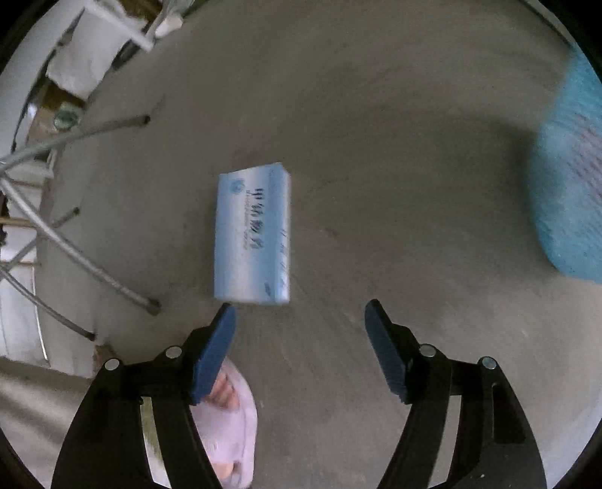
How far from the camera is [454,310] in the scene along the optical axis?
0.563 ft

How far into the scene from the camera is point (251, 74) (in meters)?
0.263

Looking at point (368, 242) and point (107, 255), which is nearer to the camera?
point (368, 242)

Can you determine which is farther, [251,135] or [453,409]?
[251,135]

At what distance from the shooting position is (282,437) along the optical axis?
0.216 m

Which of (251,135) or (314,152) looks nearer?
(314,152)

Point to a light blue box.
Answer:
[252, 233]

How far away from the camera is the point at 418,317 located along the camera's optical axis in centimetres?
18.3

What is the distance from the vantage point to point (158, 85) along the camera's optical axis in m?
0.351

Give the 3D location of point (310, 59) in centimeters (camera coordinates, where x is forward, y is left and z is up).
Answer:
(23.5, -1.7, 25.4)

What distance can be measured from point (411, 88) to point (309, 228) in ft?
0.665

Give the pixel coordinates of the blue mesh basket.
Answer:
(568, 188)

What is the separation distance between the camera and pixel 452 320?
171 mm

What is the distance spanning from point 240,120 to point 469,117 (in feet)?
0.909

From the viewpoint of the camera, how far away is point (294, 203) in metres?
0.227

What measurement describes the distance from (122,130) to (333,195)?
529 millimetres

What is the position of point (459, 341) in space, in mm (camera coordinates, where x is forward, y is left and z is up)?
(166, -153, -89)

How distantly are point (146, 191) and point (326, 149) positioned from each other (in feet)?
0.951

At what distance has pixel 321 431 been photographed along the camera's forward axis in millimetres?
202
